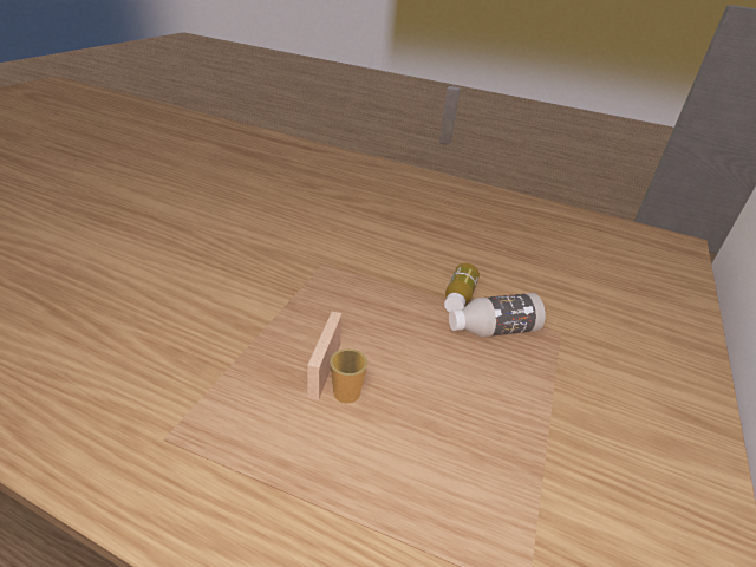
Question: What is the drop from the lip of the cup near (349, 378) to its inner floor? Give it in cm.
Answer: 5.3

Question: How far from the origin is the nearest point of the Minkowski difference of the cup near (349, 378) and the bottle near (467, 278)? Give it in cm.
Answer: 20.4

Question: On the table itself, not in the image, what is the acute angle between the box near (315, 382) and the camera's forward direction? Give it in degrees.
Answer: 8

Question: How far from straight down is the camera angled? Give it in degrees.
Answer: 54

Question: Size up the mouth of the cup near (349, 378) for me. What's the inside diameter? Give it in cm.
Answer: 3.9

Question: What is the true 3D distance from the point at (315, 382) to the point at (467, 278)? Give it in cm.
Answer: 31.9

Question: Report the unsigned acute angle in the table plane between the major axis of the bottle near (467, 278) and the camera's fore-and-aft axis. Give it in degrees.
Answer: 17

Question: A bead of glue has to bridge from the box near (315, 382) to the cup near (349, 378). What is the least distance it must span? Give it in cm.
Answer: 0.8

